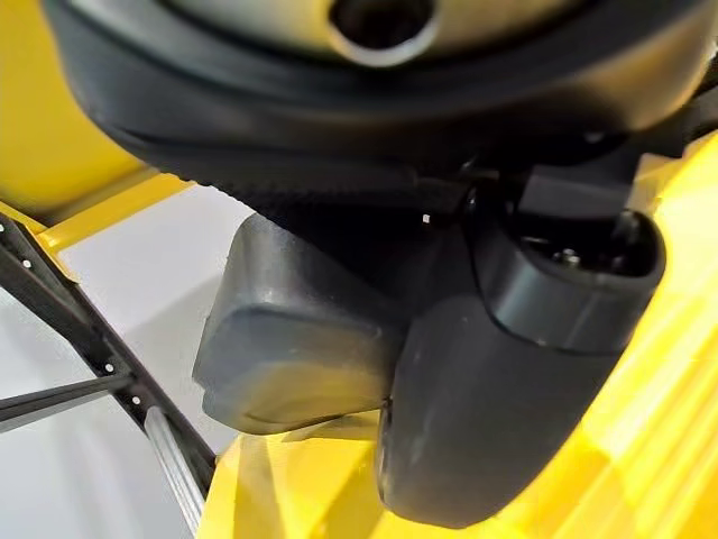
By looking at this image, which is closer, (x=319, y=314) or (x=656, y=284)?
(x=656, y=284)

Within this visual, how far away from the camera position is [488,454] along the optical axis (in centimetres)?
7.7

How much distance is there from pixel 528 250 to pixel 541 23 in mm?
31

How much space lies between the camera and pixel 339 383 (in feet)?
0.288

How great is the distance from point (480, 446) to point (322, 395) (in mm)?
43

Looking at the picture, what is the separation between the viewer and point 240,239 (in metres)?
0.086

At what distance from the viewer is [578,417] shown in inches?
2.76

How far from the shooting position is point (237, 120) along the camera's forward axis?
0.054 meters

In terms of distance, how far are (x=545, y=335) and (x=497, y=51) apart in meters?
0.045

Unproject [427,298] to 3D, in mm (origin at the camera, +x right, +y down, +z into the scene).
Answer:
(11, 3, 72)

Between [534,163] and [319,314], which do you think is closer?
[534,163]

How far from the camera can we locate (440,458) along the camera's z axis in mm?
79

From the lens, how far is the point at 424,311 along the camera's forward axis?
72 mm

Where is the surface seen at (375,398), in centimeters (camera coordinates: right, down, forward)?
(0.0, 3.1, 9.2)

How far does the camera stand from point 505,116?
0.051 meters

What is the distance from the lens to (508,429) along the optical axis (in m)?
0.072

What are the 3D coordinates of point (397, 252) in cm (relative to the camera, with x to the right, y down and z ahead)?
(0.5, -0.7, 7.8)

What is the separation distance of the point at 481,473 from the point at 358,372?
1.48 inches

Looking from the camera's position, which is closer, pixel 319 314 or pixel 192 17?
pixel 192 17
